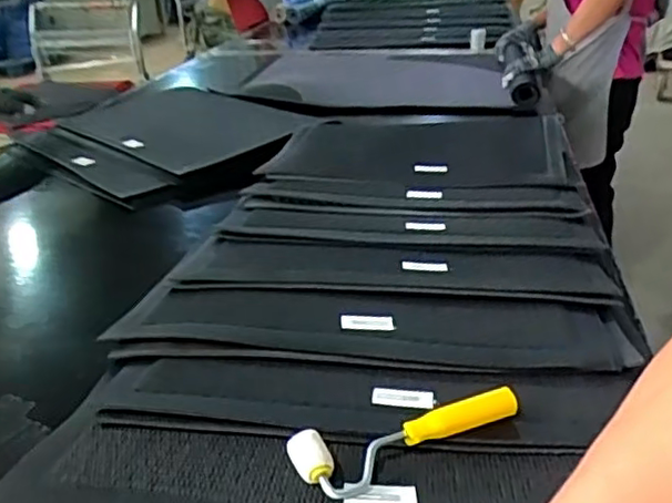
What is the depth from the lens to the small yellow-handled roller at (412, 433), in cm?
51.3
